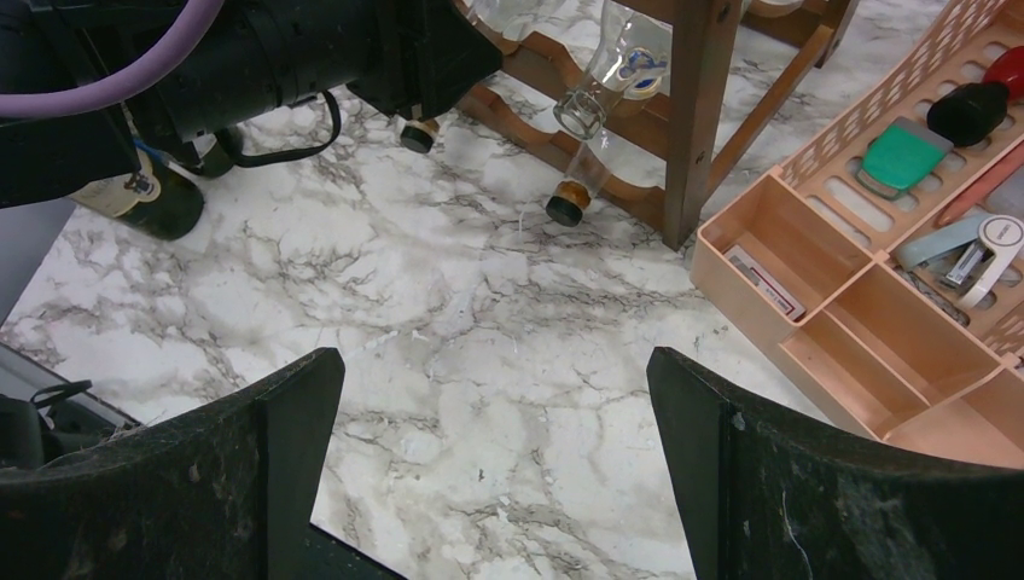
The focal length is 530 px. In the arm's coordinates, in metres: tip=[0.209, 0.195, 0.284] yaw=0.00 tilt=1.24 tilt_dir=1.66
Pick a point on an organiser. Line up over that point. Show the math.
Organiser: at (936, 401)
Going straight down, the gripper lands at: (599, 439)
Error right in the picture: about 0.201 m
Error up in the picture: about 0.011 m
Picture right, in the arm's axes = (cos(yaw), sin(yaw)) = (cos(0.00), sin(0.00)) = (1.000, 0.000)
Picture up, in the arm's axes = (-sin(yaw), cos(yaw)) = (0.000, 1.000)
Move = error right * picture right + error up * picture up = 0.201 * (1.000, 0.000) + 0.011 * (0.000, 1.000) = (0.201, 0.011) m
Goal = tip + move = (0.209, 0.195) + (0.201, 0.011) = (0.410, 0.206) m
Length of the move = sqrt(0.201^2 + 0.011^2) = 0.201 m
Already lined up (within 0.02 m)? 0.201 >= 0.02, so no
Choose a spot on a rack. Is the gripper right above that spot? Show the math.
Rack: at (673, 127)
Going straight down, the gripper lands at: (599, 439)
Error right in the picture: about 0.065 m
Error up in the picture: about 0.144 m
Picture right, in the arm's axes = (cos(yaw), sin(yaw)) = (cos(0.00), sin(0.00)) = (1.000, 0.000)
Picture up, in the arm's axes = (-sin(yaw), cos(yaw)) = (0.000, 1.000)
Move = error right * picture right + error up * picture up = 0.065 * (1.000, 0.000) + 0.144 * (0.000, 1.000) = (0.065, 0.144) m
Goal = tip + move = (0.209, 0.195) + (0.065, 0.144) = (0.274, 0.339) m
Length of the move = sqrt(0.065^2 + 0.144^2) = 0.158 m
Lined up (within 0.02 m)? 0.158 >= 0.02, so no
